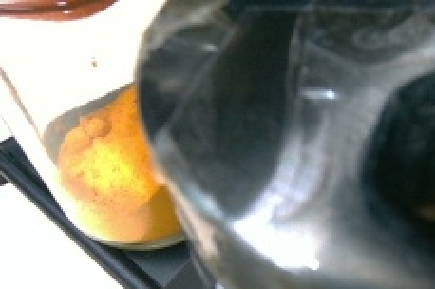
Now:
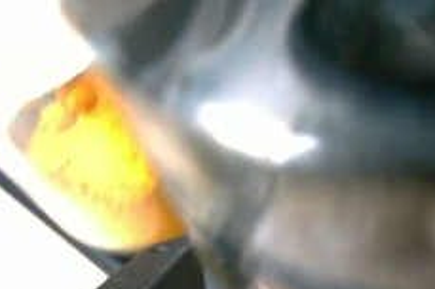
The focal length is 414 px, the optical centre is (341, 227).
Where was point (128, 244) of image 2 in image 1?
[122, 241]
